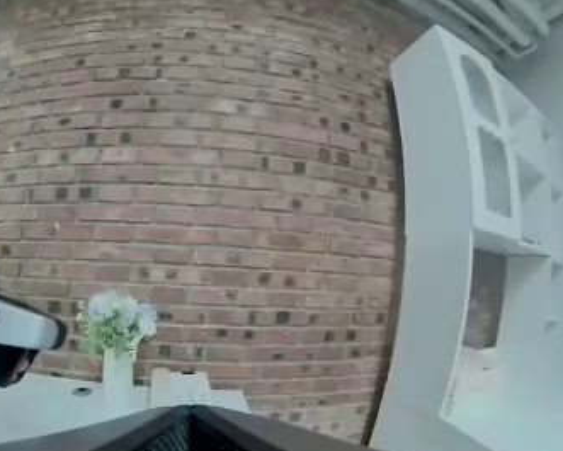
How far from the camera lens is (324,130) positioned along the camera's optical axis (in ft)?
3.008

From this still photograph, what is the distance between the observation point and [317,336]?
0.825m

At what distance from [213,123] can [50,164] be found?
530mm

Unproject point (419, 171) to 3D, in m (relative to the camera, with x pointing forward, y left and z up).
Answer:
(0.872, -0.456, 0.186)

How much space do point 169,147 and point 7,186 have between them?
1.809ft

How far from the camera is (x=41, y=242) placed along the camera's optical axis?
551mm

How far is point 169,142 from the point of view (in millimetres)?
729

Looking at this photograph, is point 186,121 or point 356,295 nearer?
point 186,121

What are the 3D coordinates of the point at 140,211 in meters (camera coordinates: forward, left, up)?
(0.674, 0.399, 0.053)

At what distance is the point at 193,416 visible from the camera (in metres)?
0.082

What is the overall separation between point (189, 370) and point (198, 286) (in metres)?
0.267

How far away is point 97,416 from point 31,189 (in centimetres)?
70.7

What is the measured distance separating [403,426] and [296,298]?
0.569 m

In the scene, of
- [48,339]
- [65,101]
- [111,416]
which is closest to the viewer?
[48,339]

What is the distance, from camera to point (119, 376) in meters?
0.446

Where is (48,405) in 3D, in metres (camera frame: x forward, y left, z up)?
(0.355, 0.552, -0.437)

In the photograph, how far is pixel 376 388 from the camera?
899 millimetres

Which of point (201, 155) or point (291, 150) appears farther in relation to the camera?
point (291, 150)

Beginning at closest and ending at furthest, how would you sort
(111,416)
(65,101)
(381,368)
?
(111,416)
(65,101)
(381,368)

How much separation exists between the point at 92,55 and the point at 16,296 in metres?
0.867

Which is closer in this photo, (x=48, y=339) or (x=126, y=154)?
(x=48, y=339)

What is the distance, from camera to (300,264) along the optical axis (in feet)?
2.713

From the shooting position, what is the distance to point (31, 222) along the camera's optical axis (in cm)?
54.6
